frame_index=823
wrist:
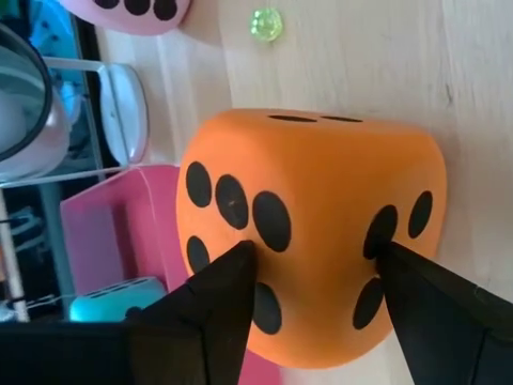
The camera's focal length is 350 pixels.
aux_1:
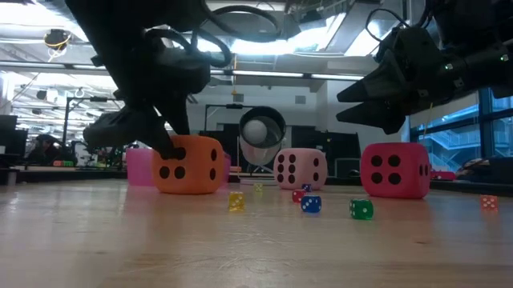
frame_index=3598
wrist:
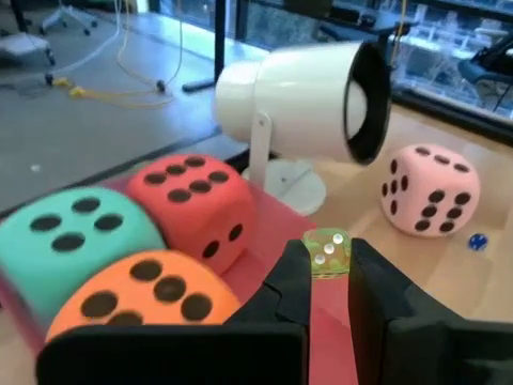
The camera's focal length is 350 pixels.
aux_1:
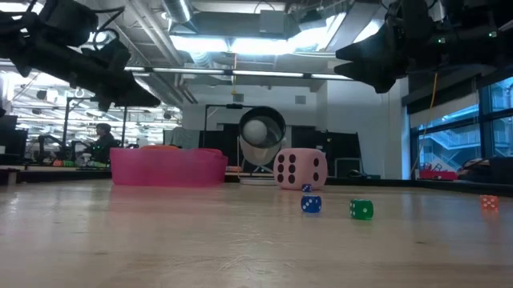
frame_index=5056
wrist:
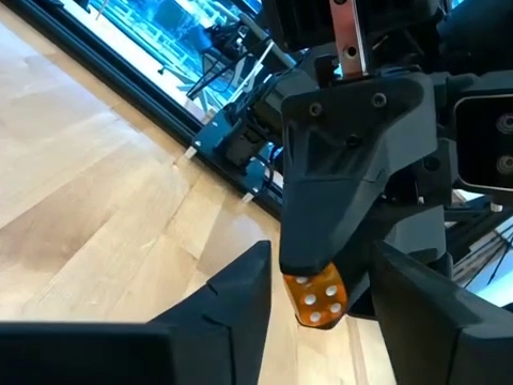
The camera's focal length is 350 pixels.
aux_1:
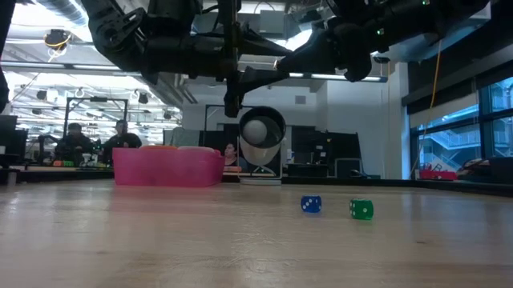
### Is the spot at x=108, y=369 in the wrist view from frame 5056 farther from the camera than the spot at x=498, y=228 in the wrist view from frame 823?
Nope.

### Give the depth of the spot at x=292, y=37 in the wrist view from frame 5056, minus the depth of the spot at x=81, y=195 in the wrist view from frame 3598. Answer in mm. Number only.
-85

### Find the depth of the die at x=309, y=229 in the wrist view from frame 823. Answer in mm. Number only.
90

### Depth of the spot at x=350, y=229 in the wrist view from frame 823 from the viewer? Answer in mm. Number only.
91

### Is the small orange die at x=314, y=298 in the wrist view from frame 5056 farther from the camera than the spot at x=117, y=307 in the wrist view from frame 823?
Nope.

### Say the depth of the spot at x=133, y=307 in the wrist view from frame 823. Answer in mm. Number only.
283

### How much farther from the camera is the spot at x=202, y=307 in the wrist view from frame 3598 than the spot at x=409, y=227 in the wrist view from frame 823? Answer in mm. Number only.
75

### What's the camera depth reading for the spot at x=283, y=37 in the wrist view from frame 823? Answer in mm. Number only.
158

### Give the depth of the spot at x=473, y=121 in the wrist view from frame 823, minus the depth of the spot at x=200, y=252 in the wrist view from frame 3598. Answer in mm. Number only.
-136

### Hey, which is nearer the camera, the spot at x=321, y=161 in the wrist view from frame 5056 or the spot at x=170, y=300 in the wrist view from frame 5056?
spot at x=321, y=161 in the wrist view from frame 5056

